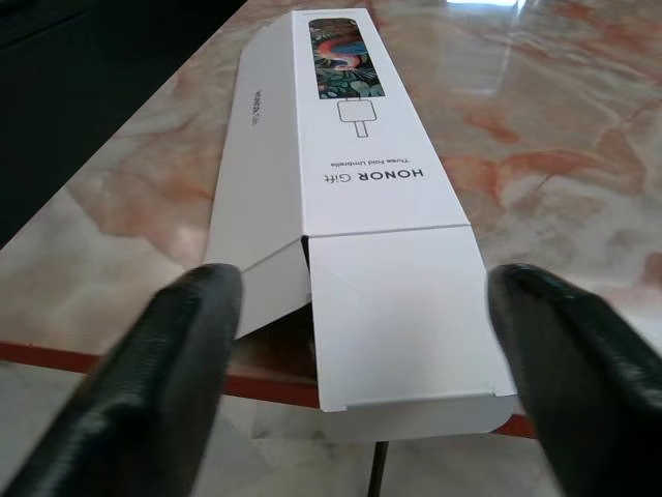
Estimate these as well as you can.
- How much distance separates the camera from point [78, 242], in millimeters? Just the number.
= 203
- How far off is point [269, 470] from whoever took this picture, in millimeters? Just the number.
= 812
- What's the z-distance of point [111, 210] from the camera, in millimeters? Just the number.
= 219
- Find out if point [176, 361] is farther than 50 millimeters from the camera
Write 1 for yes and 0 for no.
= 1
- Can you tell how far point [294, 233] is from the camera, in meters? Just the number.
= 0.156
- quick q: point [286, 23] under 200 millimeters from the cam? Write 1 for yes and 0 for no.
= 0
